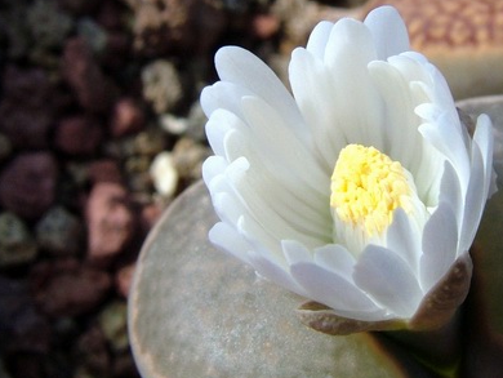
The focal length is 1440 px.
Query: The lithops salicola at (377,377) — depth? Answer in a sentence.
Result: The lithops salicola at (377,377) has a depth from the camera of 80 mm.
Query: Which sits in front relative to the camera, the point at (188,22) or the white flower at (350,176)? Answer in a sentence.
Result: Measured from the camera, the closer of the point at (188,22) and the white flower at (350,176) is the white flower at (350,176).
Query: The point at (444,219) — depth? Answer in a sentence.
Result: The camera sees the point at (444,219) at a depth of 71 mm.
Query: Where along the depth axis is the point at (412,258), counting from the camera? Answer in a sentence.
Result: Relative to the camera, the point at (412,258) sits at a depth of 74 mm.
